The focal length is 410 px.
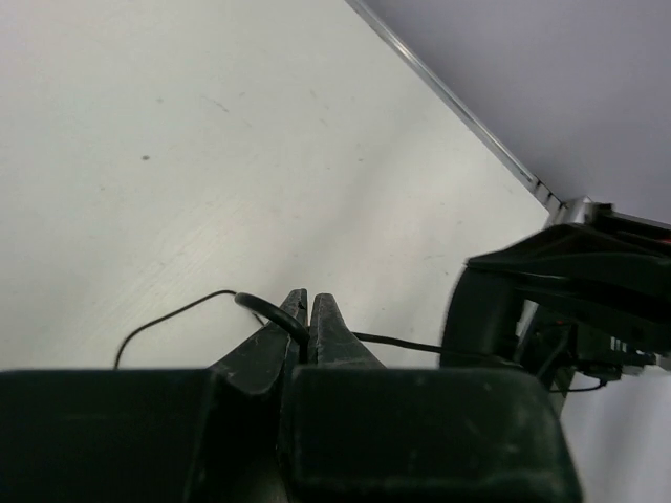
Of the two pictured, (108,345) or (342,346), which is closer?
(342,346)

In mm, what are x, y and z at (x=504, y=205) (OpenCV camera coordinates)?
(279, -78, 646)

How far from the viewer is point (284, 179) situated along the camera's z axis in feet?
1.664

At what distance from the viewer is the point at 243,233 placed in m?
0.473

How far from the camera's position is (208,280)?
1.464ft

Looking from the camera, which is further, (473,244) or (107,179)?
(473,244)

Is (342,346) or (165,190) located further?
(165,190)

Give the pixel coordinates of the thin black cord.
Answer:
(397, 342)

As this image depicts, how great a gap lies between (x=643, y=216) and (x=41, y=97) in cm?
86.7

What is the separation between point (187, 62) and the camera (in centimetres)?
48.9

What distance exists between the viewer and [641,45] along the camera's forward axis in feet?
1.674

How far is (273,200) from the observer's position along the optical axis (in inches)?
19.51

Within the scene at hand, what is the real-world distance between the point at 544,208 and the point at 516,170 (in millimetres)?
79

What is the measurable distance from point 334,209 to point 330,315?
0.417 meters

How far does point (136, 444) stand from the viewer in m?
0.030

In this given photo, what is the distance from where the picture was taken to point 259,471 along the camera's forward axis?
6.0cm

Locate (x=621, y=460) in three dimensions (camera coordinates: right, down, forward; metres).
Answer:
(0.457, 0.320, 0.634)

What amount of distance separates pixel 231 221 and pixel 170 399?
45.2 cm
